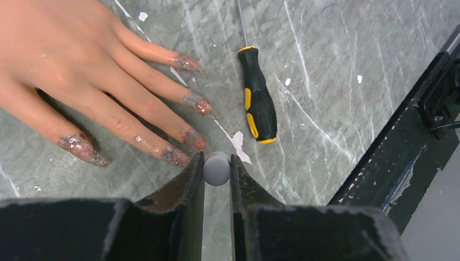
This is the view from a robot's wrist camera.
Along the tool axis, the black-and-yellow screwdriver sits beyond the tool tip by 0.056 m.
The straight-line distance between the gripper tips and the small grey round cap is 0.024 m.
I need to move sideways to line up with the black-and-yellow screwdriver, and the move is 0.032 m right.
